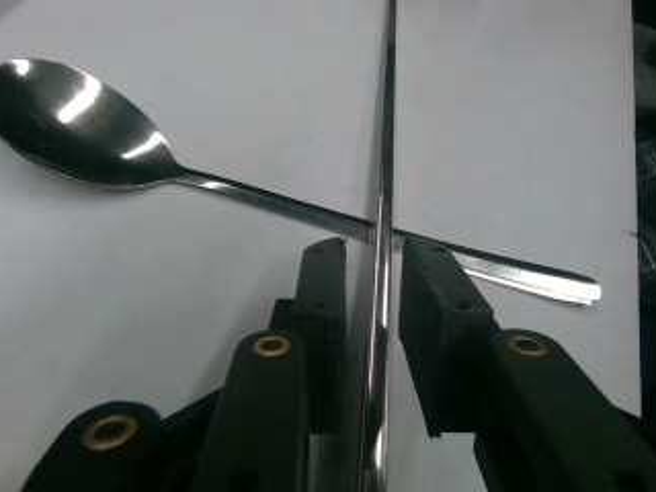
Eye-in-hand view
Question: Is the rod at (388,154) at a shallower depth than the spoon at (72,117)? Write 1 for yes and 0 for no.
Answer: 0

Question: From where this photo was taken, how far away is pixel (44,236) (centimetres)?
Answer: Roughly 12.2 centimetres from the viewpoint.

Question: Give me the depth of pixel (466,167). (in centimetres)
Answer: The depth is 15.6 centimetres.

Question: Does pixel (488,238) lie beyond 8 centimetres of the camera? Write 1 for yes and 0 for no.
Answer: 1

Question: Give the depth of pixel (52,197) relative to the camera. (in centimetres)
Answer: Roughly 12.8 centimetres from the viewpoint.

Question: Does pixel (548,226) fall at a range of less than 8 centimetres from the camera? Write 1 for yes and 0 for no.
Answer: 0

